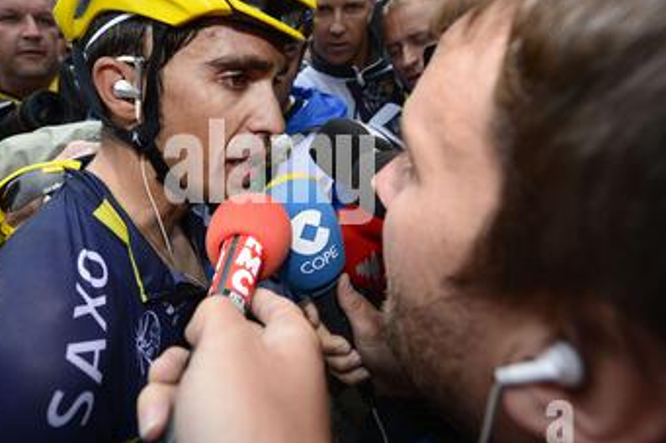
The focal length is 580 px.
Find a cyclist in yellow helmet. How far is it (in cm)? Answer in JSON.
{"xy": [139, 192], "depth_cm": 61.2}
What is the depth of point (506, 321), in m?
0.332
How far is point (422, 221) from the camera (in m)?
0.364
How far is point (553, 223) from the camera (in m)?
0.293
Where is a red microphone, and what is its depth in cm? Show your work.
Position in the image: (247, 244)
Opposite edges: (231, 299), (262, 194)
Apparent span = √((262 − 231)² + (299 − 194)²) = 109 px
Physical span ≈ 8.8 cm
Distance from the camera = focal length × physical span ÷ apparent span = 580 × 8.8 ÷ 109 = 46.8 cm
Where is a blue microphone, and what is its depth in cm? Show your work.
Position in the image: (313, 246)
Opposite edges: (295, 174), (334, 332)
Apparent span = √((334 − 295)² + (332 − 174)²) = 163 px
Physical span ≈ 16.3 cm
Distance from the camera = focal length × physical span ÷ apparent span = 580 × 16.3 ÷ 163 = 58.0 cm
